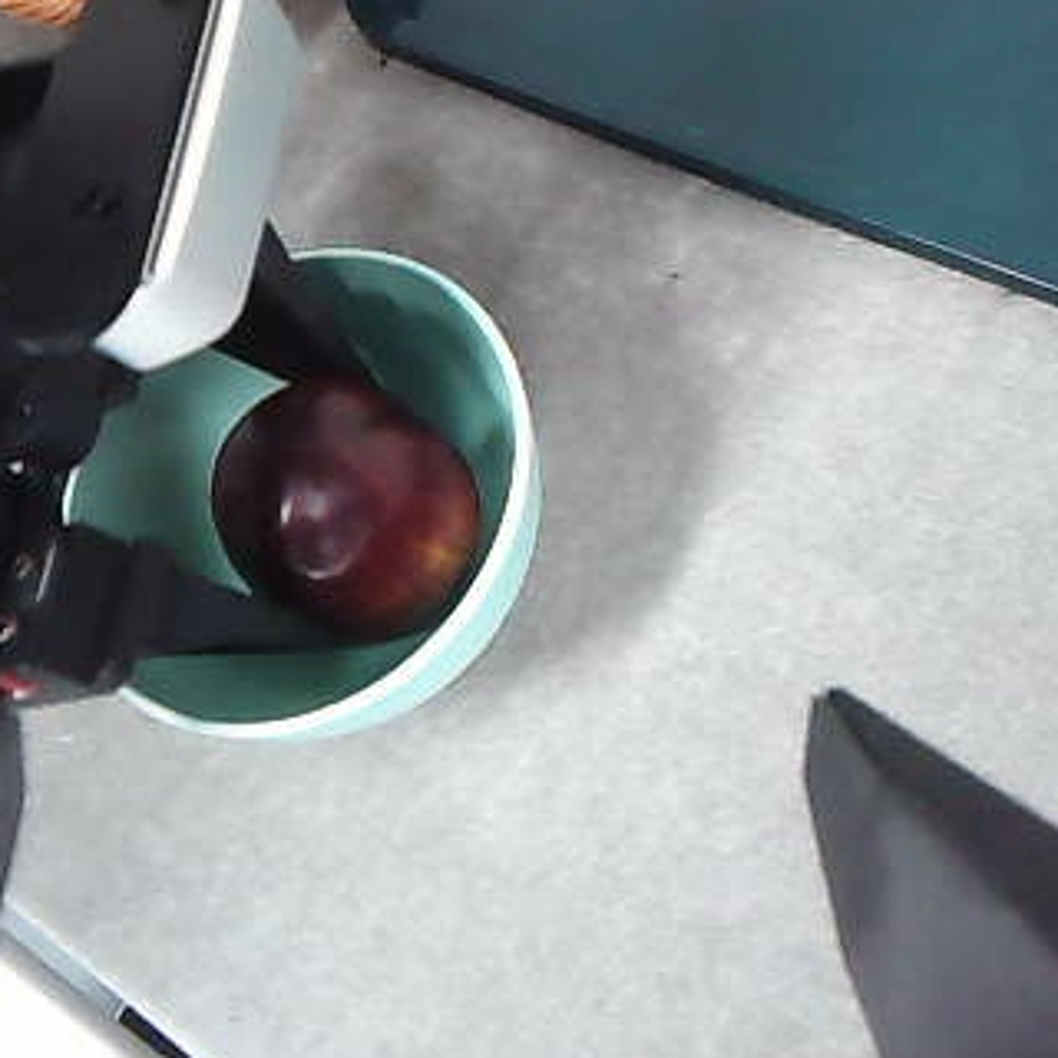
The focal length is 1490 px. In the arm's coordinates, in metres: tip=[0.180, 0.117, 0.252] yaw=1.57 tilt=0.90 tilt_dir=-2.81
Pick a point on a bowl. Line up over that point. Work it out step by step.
Bowl: at (428, 338)
Going straight down, the gripper lands at: (823, 984)
Offset right in the picture ≈ -0.070 m
Offset up in the picture ≈ 0.142 m
Picture right, in the arm's axes = (cos(yaw), sin(yaw)) = (cos(1.57), sin(1.57)) = (0.001, 1.000)
Picture up, in the arm's axes = (-sin(yaw), cos(yaw)) = (-1.000, 0.001)
Move = offset right × picture right + offset up × picture up = -0.070 × (0.001, 1.000) + 0.142 × (-1.000, 0.001) = (-0.142, -0.070) m
Goal = tip + move = (0.180, 0.117) + (-0.142, -0.070) = (0.038, 0.047) m
Distance to move = √((-0.142)² + (-0.070)²) = 0.158 m
Already lined up (within 0.02 m)? 0.158 ≥ 0.02, so no
